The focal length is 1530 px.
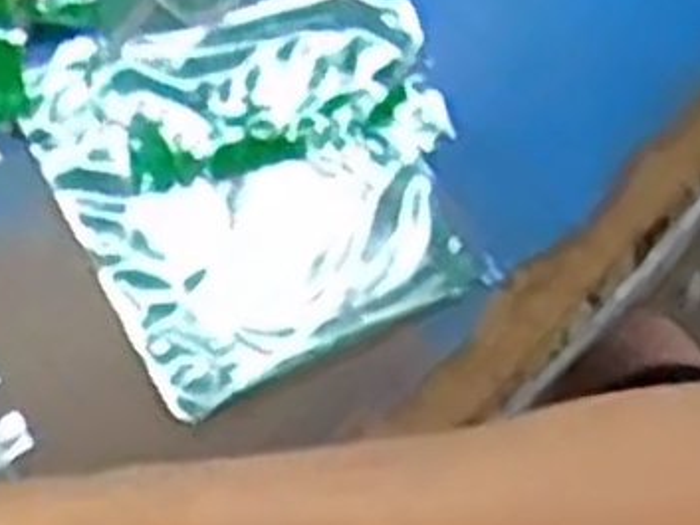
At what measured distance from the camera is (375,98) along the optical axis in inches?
20.17

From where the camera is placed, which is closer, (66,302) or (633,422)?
(633,422)

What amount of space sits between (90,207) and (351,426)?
11.3 cm

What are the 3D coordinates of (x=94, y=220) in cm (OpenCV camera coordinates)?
(-8.3, -1.4, 49.2)

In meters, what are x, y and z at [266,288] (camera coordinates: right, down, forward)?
(-0.026, 0.008, 0.484)

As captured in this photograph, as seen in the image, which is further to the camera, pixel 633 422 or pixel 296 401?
pixel 296 401

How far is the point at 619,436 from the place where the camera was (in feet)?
1.18

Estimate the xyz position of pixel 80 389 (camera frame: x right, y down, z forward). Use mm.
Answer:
(-83, 39, 467)

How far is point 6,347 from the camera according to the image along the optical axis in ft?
1.55

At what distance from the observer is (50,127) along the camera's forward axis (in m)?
0.51

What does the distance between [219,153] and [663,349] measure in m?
0.38

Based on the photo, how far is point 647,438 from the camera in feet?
1.18

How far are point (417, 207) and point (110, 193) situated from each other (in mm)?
100

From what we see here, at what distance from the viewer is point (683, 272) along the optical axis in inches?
50.69

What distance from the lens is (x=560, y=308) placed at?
498 mm

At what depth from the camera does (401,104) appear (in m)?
0.52

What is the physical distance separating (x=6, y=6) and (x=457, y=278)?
182 mm

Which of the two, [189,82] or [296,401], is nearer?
[296,401]

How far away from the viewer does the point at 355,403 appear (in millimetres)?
467

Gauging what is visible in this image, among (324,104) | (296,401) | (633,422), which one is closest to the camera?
(633,422)

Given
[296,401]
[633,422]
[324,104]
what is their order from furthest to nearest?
[324,104], [296,401], [633,422]

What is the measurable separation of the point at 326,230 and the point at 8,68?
0.12 metres

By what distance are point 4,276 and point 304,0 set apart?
144 mm
